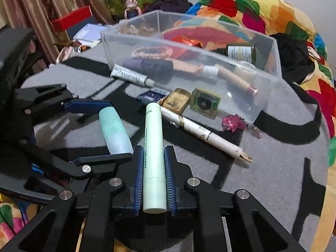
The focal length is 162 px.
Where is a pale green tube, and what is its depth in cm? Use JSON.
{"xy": [153, 136], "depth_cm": 12.4}
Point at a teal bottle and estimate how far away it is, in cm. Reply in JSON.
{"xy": [114, 128], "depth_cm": 16.8}
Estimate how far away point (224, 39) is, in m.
0.27
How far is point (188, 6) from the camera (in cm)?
89.5
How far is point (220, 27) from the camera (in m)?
0.26
